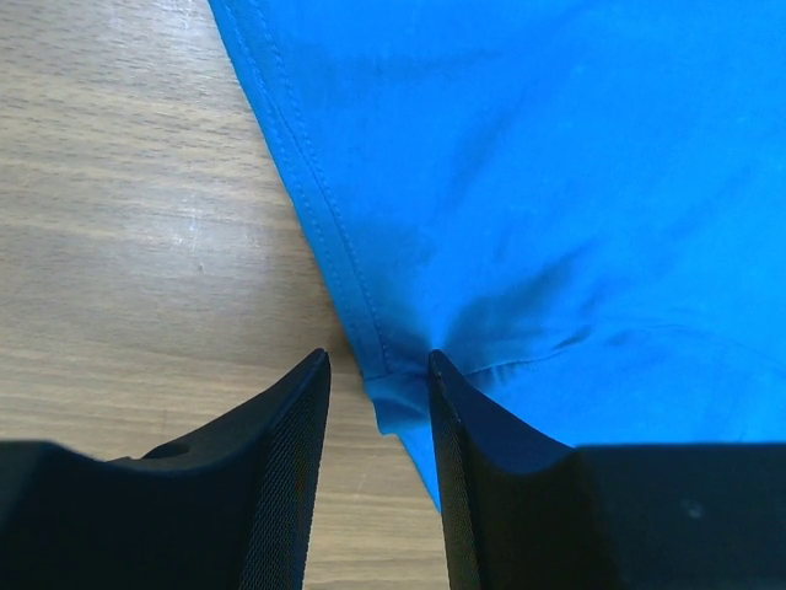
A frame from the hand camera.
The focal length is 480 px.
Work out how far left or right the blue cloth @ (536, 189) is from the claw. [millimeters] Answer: Right 47 mm.
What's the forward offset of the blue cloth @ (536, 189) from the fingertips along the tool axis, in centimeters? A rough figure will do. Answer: Approx. 3 cm.
